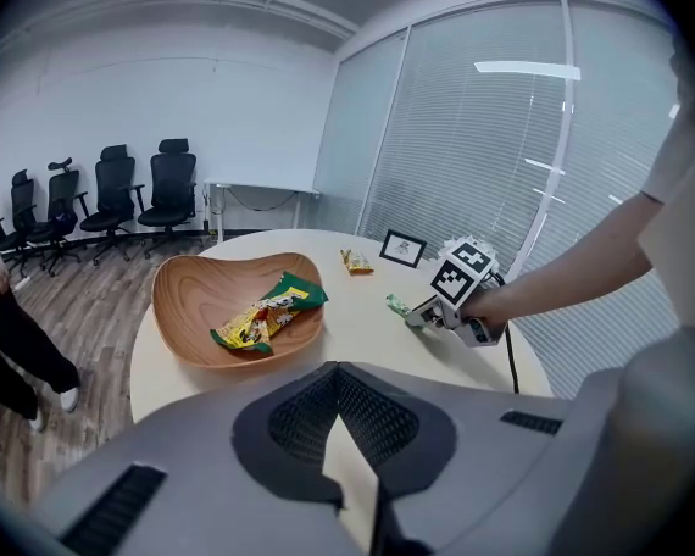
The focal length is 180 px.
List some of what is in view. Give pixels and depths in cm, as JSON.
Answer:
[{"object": "orange-yellow packet", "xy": [356, 261], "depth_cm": 52.7}, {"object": "wooden bowl", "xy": [178, 317], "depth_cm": 18.8}, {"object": "green packet", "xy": [396, 307], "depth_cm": 41.9}]

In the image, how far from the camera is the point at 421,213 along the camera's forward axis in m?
1.018

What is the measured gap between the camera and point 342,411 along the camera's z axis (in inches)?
3.81

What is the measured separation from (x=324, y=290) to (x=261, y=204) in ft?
6.589

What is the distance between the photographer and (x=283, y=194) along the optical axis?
1.995 m

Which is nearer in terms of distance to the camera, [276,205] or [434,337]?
[434,337]

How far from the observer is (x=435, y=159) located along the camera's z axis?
0.883 metres

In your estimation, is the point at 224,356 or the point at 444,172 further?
the point at 444,172

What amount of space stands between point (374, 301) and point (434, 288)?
6.71 inches

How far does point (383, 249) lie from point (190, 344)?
64.2 centimetres

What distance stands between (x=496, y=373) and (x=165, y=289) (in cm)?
60.3

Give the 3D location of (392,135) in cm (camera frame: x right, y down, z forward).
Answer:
(32.4, -99.3, 108.6)

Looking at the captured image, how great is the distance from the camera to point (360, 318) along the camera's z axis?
1.196 ft

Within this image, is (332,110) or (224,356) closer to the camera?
(224,356)

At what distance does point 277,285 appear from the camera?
1.005 ft

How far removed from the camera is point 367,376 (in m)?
0.089

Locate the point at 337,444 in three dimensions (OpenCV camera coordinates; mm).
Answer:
(-9, 185, 164)

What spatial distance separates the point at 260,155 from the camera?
1.712 meters
